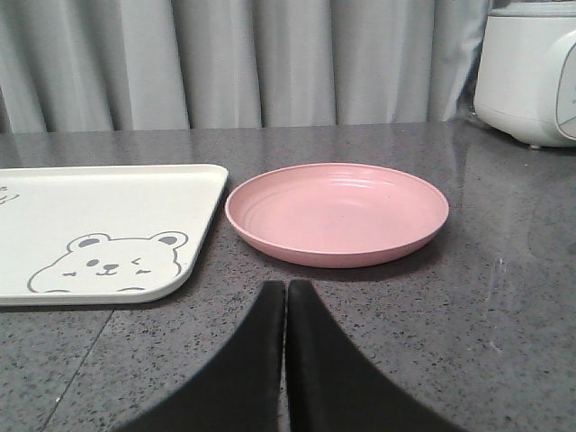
Query: Quick check: fingertips to the tray at pixel (99, 229), along the approach axis, how far, in cm?
Result: 28.5 cm
Query: Check: the tray at pixel (99, 229) lies to the left of the end effector? Reply YES or NO.
Result: YES
Query: Do I correct left or right to get aligned with the plate at pixel (337, 211)?
Result: Right
Query: How far is the plate at pixel (337, 211) in front of your fingers, counting only the gripper's forward direction, in cm?
Result: 30.2 cm
